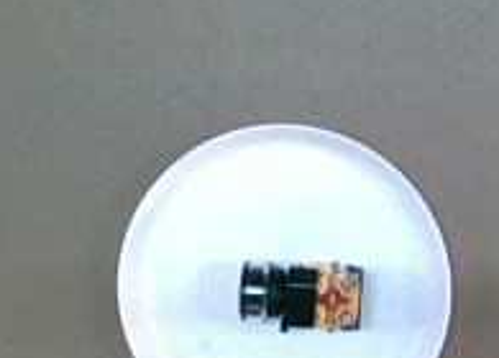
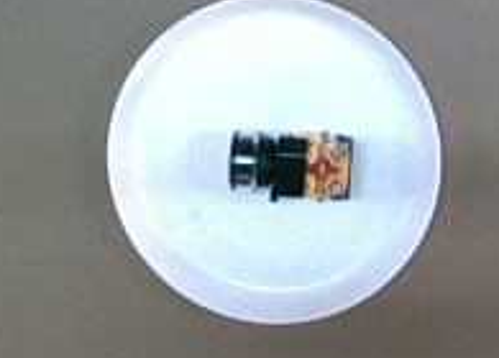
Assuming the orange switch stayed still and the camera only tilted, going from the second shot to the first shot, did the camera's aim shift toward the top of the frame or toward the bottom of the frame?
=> toward the top of the frame
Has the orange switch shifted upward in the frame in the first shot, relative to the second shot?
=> no
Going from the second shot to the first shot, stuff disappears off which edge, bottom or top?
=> bottom
